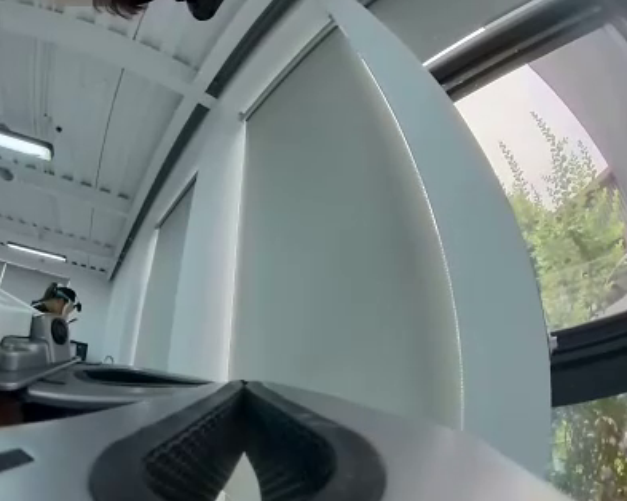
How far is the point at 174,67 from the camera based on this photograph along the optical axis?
110.5 centimetres

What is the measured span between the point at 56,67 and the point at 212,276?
73.64 inches

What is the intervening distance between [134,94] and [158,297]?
5.135ft

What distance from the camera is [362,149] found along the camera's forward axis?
671 mm

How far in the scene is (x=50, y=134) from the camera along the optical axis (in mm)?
1180

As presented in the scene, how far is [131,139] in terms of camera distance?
1538mm

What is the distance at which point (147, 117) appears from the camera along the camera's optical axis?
141.6 cm

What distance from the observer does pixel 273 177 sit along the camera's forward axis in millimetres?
941

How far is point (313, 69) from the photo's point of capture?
960mm

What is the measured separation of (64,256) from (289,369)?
4470 millimetres

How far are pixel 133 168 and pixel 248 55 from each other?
1546 mm

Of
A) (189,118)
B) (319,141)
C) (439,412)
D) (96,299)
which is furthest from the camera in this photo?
(96,299)

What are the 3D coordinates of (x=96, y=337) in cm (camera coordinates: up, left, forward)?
(-173.0, 409.7, 328.4)

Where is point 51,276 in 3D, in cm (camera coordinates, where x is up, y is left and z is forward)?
(-50.5, 504.3, 296.1)

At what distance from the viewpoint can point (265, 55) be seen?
3.344ft

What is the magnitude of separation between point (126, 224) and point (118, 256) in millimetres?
1057

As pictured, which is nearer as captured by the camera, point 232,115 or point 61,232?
point 232,115

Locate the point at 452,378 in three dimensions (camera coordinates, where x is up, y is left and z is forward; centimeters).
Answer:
(-21.6, -25.1, 38.4)

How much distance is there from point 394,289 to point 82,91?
2.22 meters

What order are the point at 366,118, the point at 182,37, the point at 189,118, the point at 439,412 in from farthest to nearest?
1. the point at 189,118
2. the point at 182,37
3. the point at 366,118
4. the point at 439,412

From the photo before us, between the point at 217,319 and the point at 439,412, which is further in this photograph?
the point at 217,319

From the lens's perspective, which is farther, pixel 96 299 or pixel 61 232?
pixel 96 299

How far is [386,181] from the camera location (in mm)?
593
